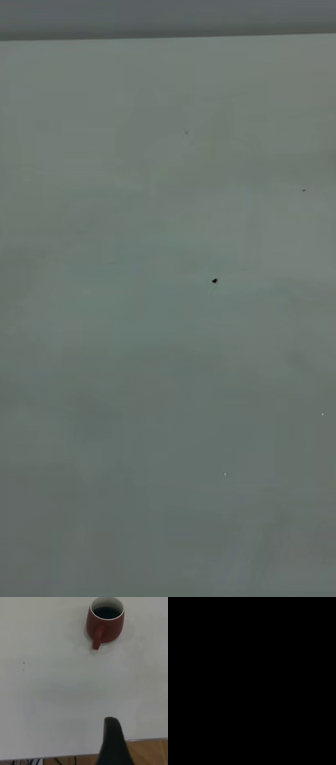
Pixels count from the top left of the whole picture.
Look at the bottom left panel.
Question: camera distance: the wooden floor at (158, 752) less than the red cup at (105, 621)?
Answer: no

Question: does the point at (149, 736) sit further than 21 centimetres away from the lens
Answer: yes

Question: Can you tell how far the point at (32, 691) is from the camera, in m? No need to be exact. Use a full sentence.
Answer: In this image, the depth of the point at (32, 691) is roughly 0.51 metres.

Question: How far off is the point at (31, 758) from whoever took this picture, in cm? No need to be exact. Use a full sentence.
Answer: In this image, the depth of the point at (31, 758) is roughly 45 centimetres.

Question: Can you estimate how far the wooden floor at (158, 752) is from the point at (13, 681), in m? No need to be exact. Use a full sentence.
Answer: The 3D distance between the point at (13, 681) and the wooden floor at (158, 752) comes to 1.29 metres.

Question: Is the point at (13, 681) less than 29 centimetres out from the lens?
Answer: no

